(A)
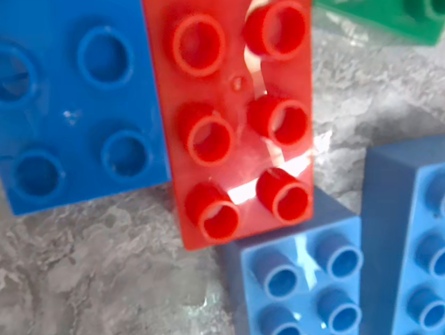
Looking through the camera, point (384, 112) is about 0.106 m away.
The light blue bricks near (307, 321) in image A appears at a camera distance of 0.095 m.
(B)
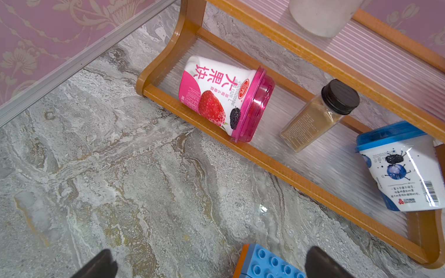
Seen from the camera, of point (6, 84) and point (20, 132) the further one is point (6, 84).
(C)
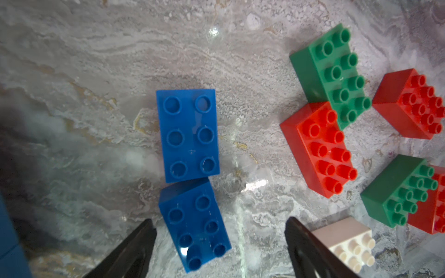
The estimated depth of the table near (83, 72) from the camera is 0.087 m.
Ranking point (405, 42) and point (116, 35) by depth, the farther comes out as point (405, 42).
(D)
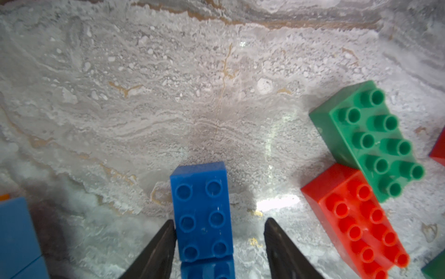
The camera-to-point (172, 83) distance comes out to 0.101 m.
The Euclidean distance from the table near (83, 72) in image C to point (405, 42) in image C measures 0.268 m.
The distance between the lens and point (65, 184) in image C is 0.091 m.
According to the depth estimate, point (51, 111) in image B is 0.255 m from the camera.
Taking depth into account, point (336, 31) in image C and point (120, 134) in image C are 0.155 m apart.
